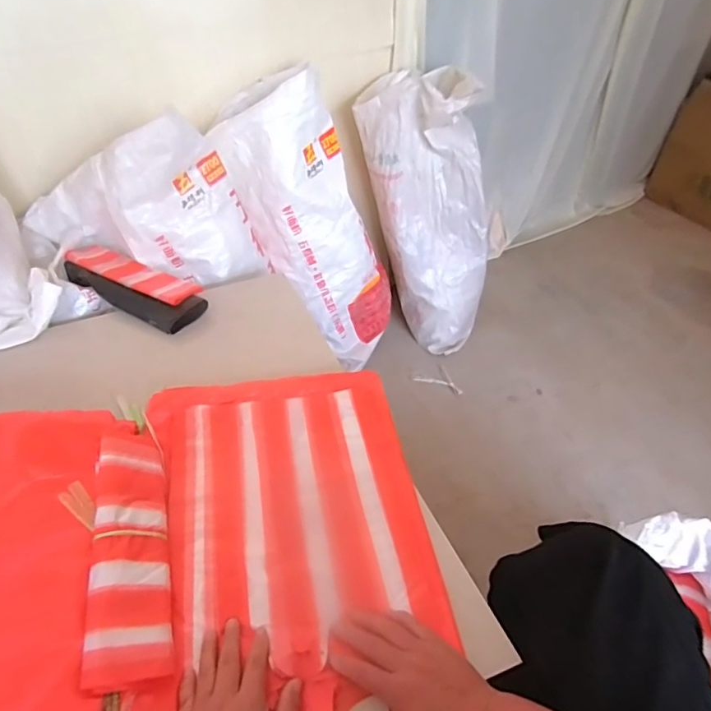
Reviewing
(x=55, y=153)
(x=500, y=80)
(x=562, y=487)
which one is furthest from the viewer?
(x=500, y=80)

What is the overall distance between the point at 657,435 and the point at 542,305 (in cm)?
51.0

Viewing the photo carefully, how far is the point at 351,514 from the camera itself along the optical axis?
0.617 metres

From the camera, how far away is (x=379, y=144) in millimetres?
1185

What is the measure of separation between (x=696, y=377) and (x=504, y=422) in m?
0.500

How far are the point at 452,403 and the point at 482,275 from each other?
357 millimetres

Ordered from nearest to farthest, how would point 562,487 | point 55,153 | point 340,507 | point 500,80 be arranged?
point 340,507 → point 55,153 → point 562,487 → point 500,80

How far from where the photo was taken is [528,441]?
4.256 feet

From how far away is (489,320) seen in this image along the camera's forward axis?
153.8 centimetres

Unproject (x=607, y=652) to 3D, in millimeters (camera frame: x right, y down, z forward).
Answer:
(251, 300, 512)

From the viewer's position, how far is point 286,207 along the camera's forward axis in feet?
3.595

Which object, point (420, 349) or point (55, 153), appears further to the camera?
point (420, 349)

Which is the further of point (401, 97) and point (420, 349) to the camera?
point (420, 349)

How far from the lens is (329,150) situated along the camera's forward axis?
1.115 metres

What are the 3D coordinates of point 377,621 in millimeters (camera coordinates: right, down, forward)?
(23, 285, 520)

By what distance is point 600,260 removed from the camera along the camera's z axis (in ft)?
5.788

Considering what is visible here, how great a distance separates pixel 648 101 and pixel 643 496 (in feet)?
4.713

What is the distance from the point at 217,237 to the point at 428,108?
0.509 m

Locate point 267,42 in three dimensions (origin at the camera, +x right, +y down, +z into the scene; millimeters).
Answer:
(-200, -684, 1150)

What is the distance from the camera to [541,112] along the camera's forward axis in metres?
1.672

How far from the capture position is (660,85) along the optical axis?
189.1 cm

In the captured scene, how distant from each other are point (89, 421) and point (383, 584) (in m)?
0.445

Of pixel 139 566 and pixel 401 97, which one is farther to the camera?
pixel 401 97
